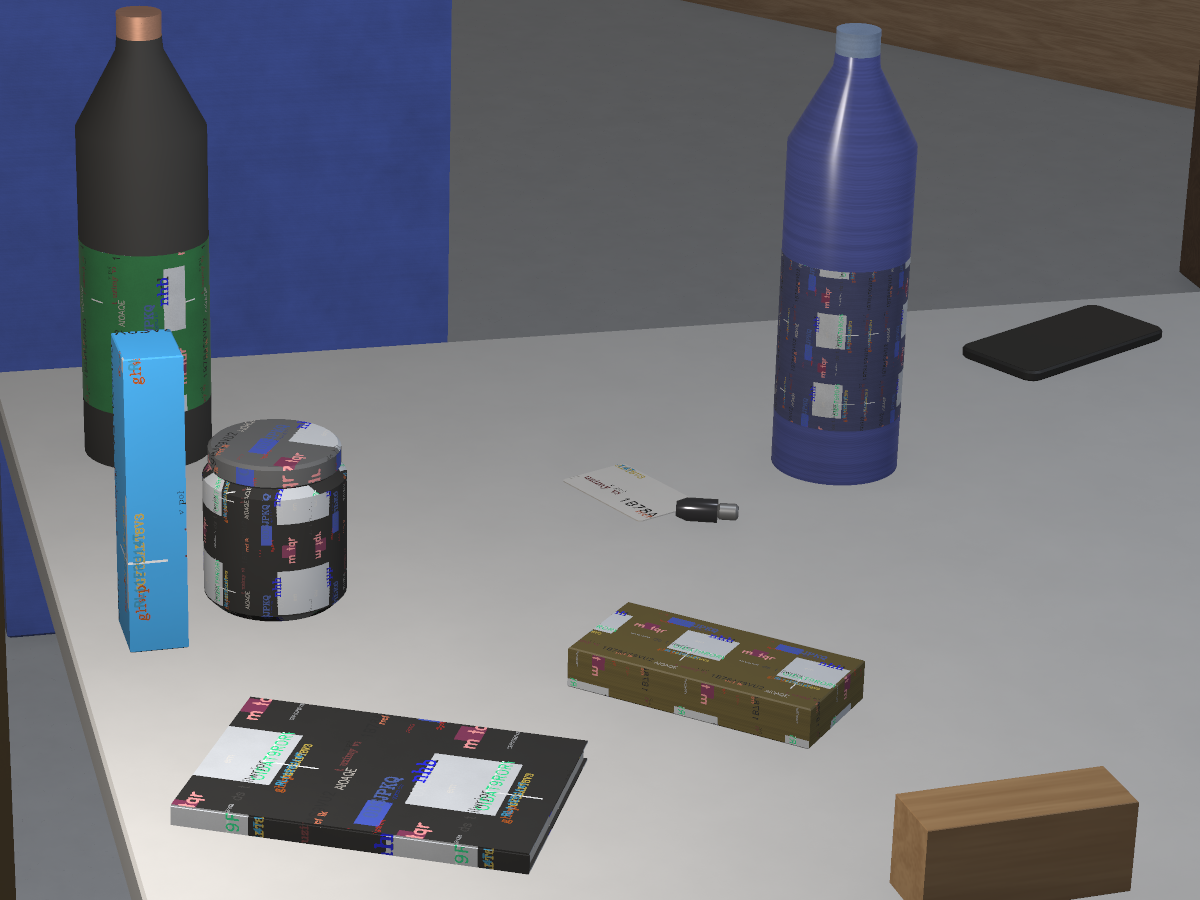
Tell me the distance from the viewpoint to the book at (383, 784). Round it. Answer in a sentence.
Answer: From the lens, the book at (383, 784) is about 1.9 metres away.
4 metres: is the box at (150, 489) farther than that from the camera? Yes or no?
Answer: no
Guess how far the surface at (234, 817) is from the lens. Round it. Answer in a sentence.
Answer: The surface at (234, 817) has a depth from the camera of 1.9 metres.
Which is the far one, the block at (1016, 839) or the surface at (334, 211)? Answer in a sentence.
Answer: Of the pair the block at (1016, 839) and the surface at (334, 211), the one farther out is the surface at (334, 211).
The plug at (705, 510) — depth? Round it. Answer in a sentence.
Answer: Seen from the camera, the plug at (705, 510) lies at a depth of 2.3 metres.
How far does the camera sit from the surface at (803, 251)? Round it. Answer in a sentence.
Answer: The depth of the surface at (803, 251) is 2.3 metres.
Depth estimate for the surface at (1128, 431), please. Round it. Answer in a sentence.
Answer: The range from the camera to the surface at (1128, 431) is 2.5 metres.
